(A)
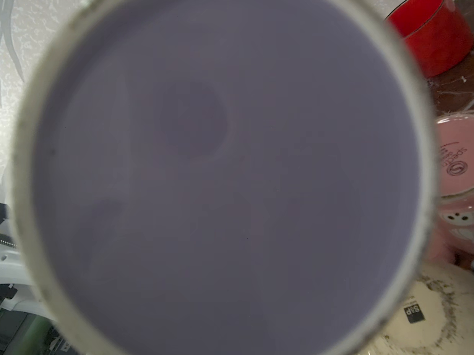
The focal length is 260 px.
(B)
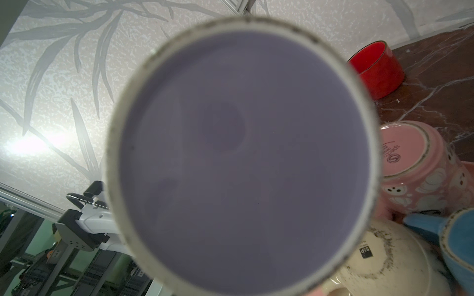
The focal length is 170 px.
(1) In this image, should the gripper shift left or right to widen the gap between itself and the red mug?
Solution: Left
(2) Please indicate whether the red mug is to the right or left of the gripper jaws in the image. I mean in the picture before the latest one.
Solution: Right
